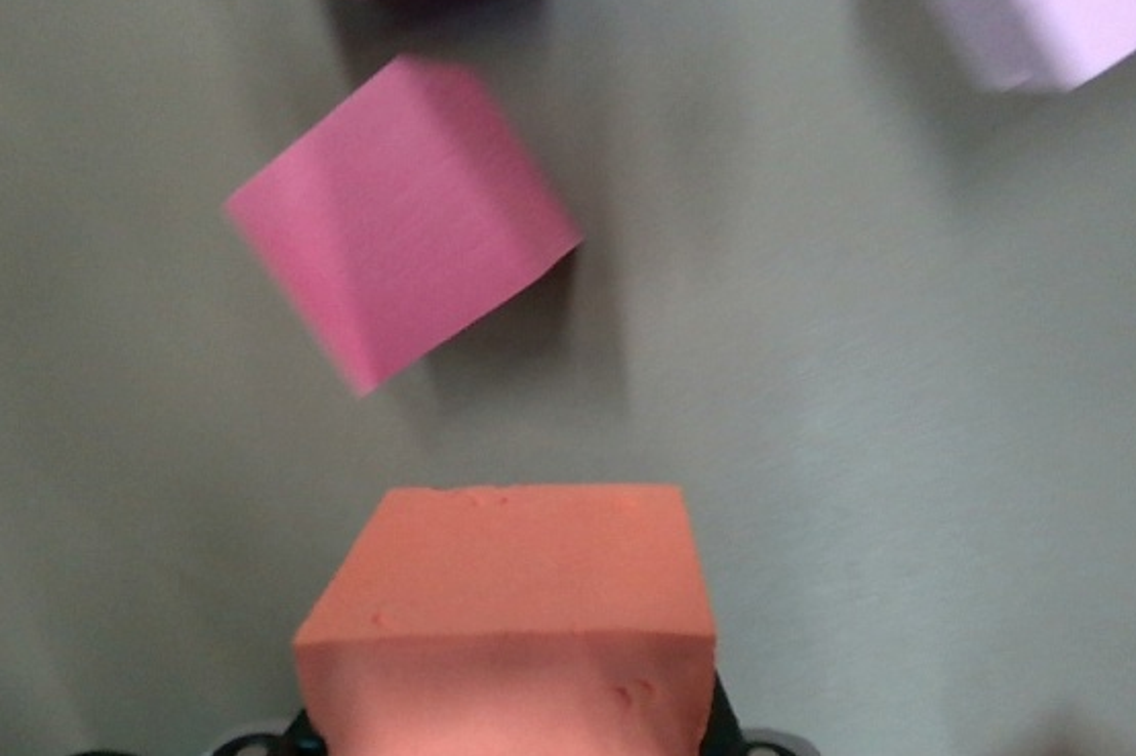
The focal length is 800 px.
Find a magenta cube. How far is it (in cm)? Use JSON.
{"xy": [400, 218], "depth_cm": 19.4}
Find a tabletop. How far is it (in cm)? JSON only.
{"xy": [903, 421], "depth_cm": 25.2}
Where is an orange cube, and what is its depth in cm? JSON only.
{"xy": [505, 679], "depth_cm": 11.1}
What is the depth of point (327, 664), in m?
0.11
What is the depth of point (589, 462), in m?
0.27
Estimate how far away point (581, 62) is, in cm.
22.9
